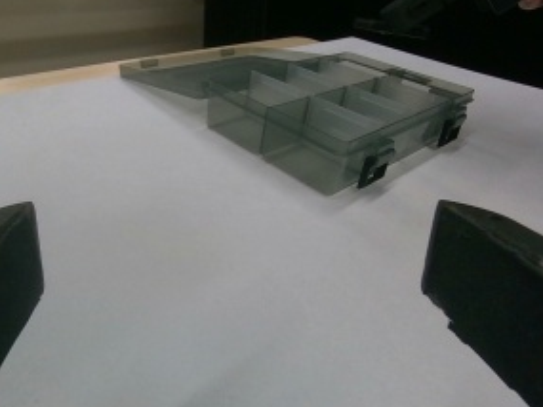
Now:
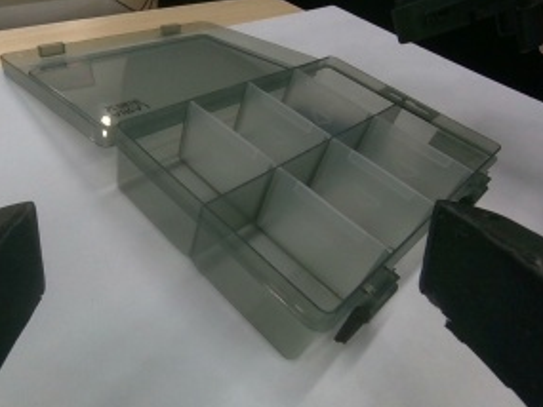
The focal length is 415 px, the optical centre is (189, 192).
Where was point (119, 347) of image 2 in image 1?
[222, 188]
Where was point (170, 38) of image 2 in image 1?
[227, 58]
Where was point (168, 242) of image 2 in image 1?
[244, 150]
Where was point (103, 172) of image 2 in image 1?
[197, 120]
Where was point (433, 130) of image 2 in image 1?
[427, 88]
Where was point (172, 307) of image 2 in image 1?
[252, 175]
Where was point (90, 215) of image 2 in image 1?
[193, 138]
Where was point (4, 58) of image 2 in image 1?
[122, 65]
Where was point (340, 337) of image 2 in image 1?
[360, 184]
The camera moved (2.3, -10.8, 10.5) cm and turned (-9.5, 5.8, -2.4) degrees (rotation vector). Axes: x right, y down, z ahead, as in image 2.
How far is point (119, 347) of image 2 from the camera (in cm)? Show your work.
In image 1: (222, 188)
Lens distortion: small
With the camera's turn undone = (222, 188) rotated by (9.5, -5.8, 2.4) degrees = (182, 119)
Shift in y = 119 - 347 = -228 px
Pixels from centre = 119 - 192 = -73 px
Depth = (focal length · move down - pixels from centre · move ahead) / shift = (415 · (-10.8) - (-73) · 10.5) / (-228) = (-4482 - (-766.5)) / (-228) = -3715.5 / (-228) = 16.3 cm
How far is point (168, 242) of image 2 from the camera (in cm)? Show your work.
In image 1: (244, 150)
Lens distortion: small
With the camera's turn undone = (244, 150) rotated by (9.5, -5.8, 2.4) degrees = (206, 81)
Shift in y = 81 - 242 = -161 px
Pixels from centre = 81 - 192 = -111 px
Depth = (focal length · move down - pixels from centre · move ahead) / shift = (415 · (-10.8) - (-111) · 10.5) / (-161) = (-4482 - (-1165.5)) / (-161) = -3316.5 / (-161) = 20.6 cm
